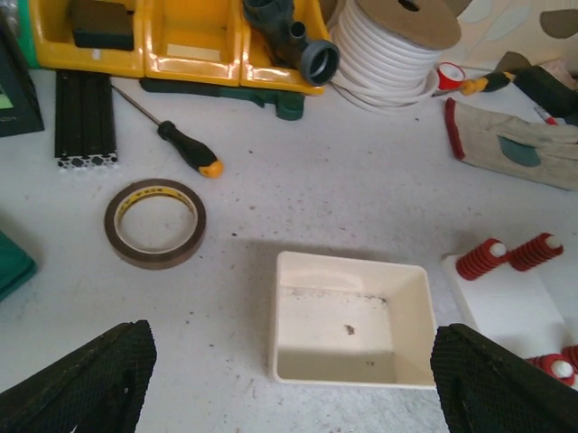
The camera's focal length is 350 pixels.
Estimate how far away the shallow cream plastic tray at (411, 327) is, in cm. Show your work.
Actual span ≈ 12.1 cm
Edge pixels: (350, 384), (356, 260)
Span in pixels = √((356 − 350)² + (384 − 260)²) = 124 px
Depth = focal length × actual span ÷ span in pixels = 350 × 12.1 ÷ 124 = 34.2 cm
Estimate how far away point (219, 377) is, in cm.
31.7
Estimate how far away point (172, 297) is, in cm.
34.4
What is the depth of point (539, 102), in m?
0.664
